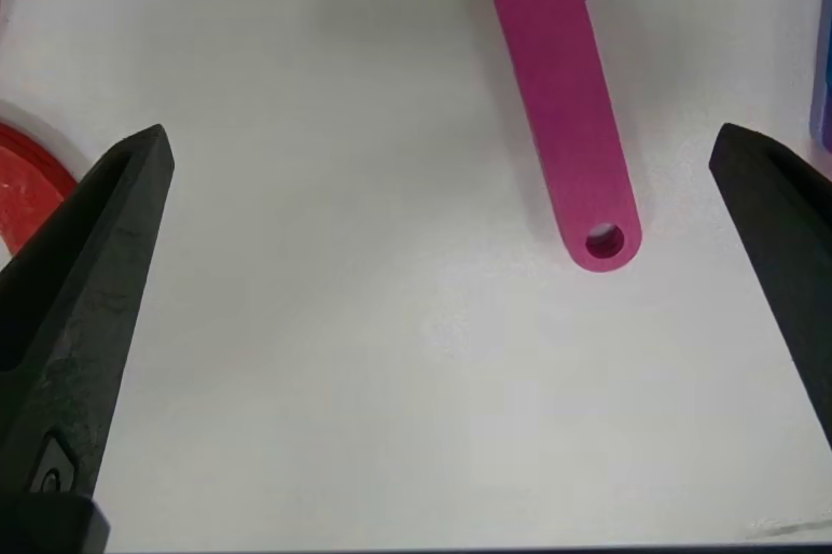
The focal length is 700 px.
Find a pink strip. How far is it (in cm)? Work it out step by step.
Position in the image: (566, 81)
Opposite edges: (505, 38), (586, 14)
Size in pixels = sqrt((586 - 505)^2 + (38 - 14)^2) = 84 px
Actual size ≈ 1.8 cm
Depth = focal length * actual size / size in pixels = 700 * 1.8 / 84 = 15.0 cm
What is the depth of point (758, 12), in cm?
15.1
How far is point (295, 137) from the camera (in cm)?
16.4
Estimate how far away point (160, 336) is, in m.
0.18
